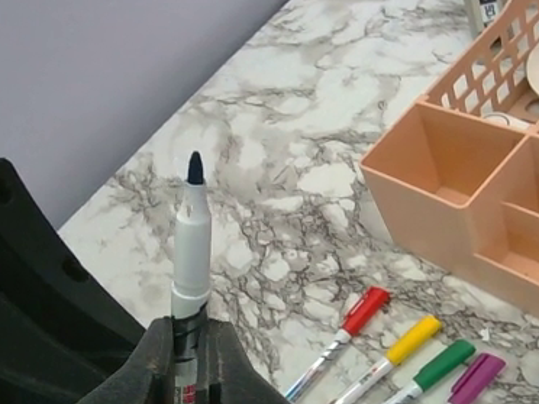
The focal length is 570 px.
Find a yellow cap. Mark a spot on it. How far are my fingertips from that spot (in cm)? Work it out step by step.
Where the fingertips would meet: pixel (192, 330), depth ≈ 14.9 cm
Yellow cap: pixel (429, 323), depth ≈ 37.4 cm
Forward = object depth - fingertip depth = 37.4 - 14.9 = 22.5 cm
Right of the fingertips ≈ 14.6 cm
Down from the fingertips ≈ 2.3 cm
Distance = √(forward² + right² + down²) = √(22.5² + 14.6² + 2.3²) = 26.9 cm
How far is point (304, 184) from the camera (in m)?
0.519
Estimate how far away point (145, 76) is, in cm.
69.2
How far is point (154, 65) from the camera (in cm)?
69.2
